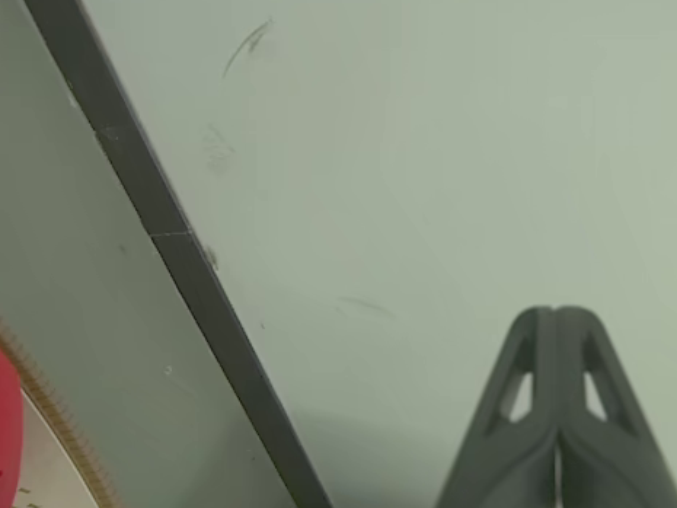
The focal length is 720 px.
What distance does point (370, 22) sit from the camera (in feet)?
1.794

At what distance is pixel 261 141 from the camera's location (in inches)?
25.27

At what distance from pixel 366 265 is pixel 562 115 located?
0.239 meters

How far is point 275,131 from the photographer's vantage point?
0.631m

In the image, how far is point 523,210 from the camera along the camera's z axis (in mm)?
589

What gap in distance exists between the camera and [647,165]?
1.722ft

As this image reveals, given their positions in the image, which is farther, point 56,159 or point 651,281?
point 56,159

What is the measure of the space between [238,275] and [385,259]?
152mm

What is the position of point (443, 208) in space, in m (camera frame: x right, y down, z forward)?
(0.087, -0.038, 0.615)

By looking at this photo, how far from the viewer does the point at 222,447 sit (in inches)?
31.87

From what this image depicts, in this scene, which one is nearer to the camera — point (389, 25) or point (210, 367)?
point (389, 25)

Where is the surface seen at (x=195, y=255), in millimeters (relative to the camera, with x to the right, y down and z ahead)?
(-128, 1, 739)

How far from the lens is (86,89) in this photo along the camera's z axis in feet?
2.185

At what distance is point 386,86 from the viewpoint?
57.1cm

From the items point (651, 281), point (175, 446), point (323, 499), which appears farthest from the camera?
point (323, 499)

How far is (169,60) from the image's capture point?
0.628 meters

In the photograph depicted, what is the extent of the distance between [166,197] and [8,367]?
342mm

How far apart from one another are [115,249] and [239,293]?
11.5cm

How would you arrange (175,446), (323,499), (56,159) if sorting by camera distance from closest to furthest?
1. (56,159)
2. (175,446)
3. (323,499)

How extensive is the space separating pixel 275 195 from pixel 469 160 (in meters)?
0.181

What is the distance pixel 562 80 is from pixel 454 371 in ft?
1.073

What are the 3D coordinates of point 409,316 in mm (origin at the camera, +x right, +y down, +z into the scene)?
(67, 60, 697)

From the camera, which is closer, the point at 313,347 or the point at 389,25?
the point at 389,25
